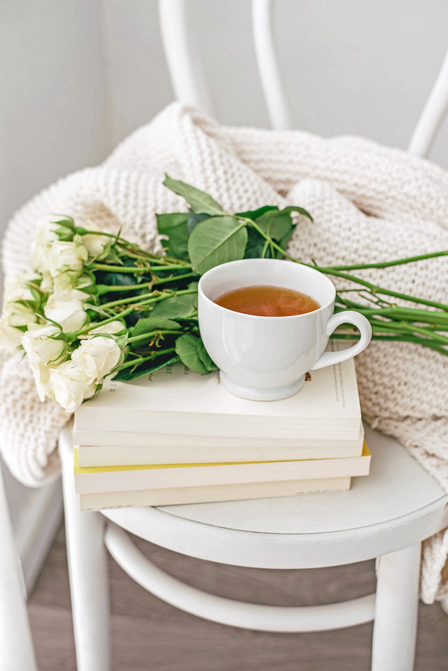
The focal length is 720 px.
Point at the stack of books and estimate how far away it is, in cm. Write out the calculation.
Pixel: (216, 439)
Opposite edges: (76, 449), (363, 433)
Span in the image = √((363 − 76)² + (449 − 433)²) = 287 px
Real span ≈ 20.0 cm
Distance from the camera = focal length × real span ÷ span in the image = 720 × 20.0 ÷ 287 = 50.2 cm
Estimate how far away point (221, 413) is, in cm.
48.3
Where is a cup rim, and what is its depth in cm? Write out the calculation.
Pixel: (269, 261)
Opposite edges: (198, 284), (334, 293)
Span in the image = √((334 − 198)² + (293 − 284)²) = 136 px
Real span ≈ 9.8 cm
Distance from the camera = focal length × real span ÷ span in the image = 720 × 9.8 ÷ 136 = 51.9 cm
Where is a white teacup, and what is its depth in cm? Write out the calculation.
Pixel: (271, 337)
Opposite edges: (199, 319), (368, 343)
Span in the image = √((368 − 199)² + (343 − 319)²) = 171 px
Real span ≈ 11.4 cm
Distance from the camera = focal length × real span ÷ span in the image = 720 × 11.4 ÷ 171 = 48.0 cm
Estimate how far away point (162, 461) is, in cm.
50.4
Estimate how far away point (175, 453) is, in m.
0.50
